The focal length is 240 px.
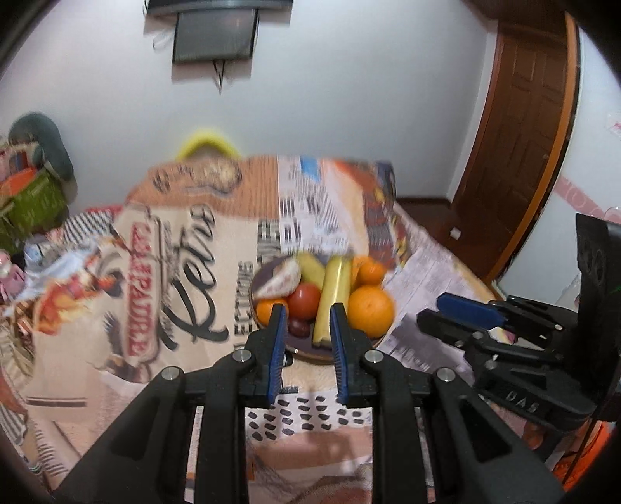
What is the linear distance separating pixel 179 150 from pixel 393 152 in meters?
1.40

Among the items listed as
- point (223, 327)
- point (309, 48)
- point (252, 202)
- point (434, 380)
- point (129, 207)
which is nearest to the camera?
point (434, 380)

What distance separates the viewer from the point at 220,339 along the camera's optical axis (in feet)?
0.83

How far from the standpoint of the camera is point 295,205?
50.5 cm

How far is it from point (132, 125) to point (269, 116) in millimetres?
769

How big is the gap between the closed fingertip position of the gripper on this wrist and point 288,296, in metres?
0.15

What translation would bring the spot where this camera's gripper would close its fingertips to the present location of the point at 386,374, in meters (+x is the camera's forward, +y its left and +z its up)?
(-0.062, -0.025, -0.006)

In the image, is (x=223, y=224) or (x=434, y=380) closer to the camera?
(x=434, y=380)

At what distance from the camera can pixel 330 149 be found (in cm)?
138.8

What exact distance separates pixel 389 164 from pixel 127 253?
4.788 ft

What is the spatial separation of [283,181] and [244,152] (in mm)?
821

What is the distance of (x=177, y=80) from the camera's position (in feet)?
2.70

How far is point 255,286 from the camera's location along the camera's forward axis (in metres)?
0.30

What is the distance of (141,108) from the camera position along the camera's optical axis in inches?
32.55

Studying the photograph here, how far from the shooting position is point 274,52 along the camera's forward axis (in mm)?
898

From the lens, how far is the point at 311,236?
44.4 centimetres

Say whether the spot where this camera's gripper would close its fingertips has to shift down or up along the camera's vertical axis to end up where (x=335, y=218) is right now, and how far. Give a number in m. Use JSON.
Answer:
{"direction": "up", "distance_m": 0.100}

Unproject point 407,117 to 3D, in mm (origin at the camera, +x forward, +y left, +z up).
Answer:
(1384, -668, 921)

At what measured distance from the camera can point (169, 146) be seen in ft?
3.38

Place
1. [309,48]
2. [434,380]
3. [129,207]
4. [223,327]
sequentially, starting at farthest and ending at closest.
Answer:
[309,48], [129,207], [223,327], [434,380]

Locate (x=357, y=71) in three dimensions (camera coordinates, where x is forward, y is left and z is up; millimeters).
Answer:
(1085, -269, 1040)

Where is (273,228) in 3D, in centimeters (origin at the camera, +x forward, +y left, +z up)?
(45.0, 7.2, 4.0)

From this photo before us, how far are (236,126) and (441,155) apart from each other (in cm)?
162.4

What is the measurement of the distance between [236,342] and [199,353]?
47 millimetres

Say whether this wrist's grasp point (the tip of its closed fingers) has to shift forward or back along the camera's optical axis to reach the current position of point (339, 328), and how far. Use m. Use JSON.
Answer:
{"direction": "back", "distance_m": 0.032}

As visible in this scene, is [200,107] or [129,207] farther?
[200,107]

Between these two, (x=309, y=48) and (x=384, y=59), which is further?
(x=384, y=59)
